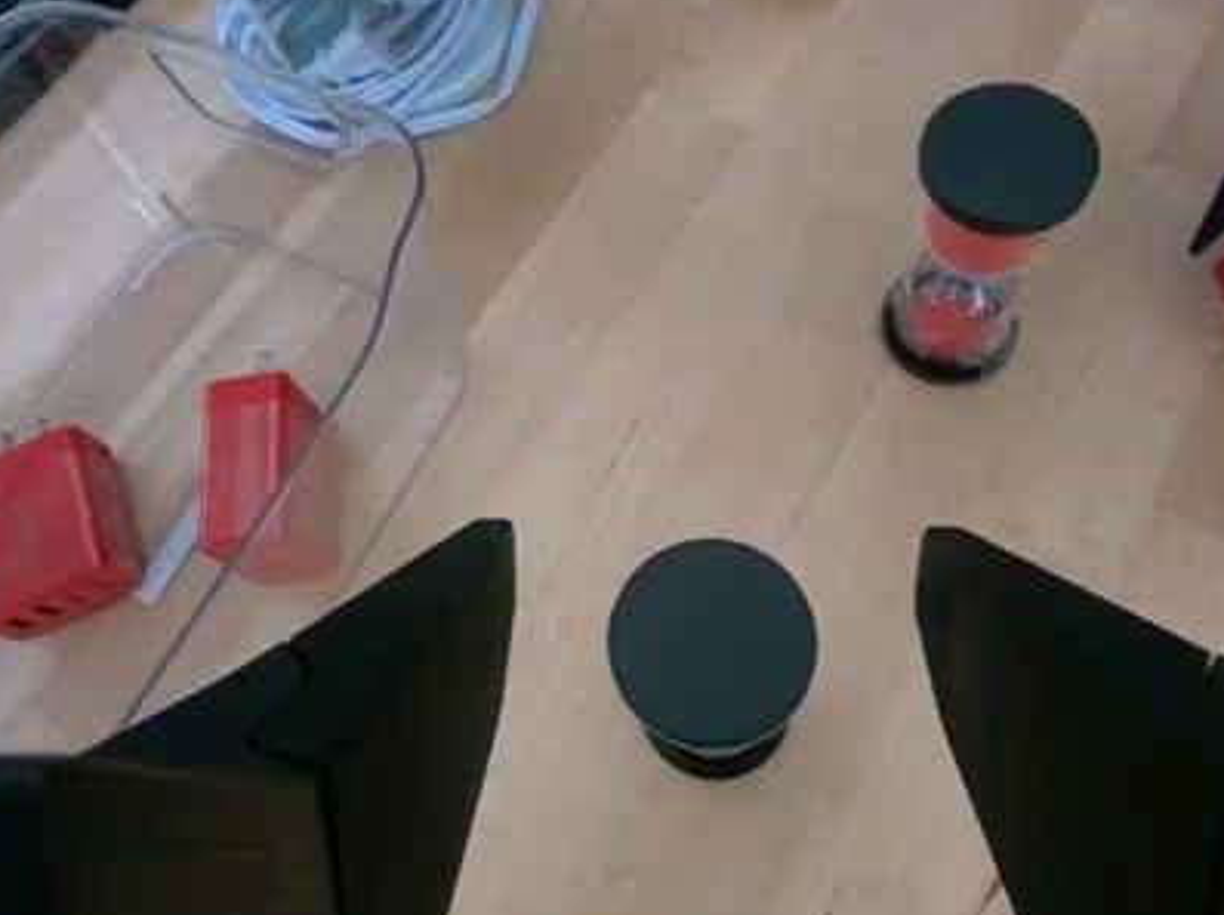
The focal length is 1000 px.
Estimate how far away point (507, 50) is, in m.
0.418
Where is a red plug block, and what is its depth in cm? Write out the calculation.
Position in the image: (38, 500)
Edge pixels: (14, 449), (71, 621)
Apparent size = sqrt((71 - 14)**2 + (621 - 449)**2) = 181 px
Real size ~ 6.0 cm
Distance from the camera = focal length * real size / apparent size = 1000 * 6.0 / 181 = 33.1 cm
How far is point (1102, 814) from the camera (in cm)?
7.2
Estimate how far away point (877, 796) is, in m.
0.294
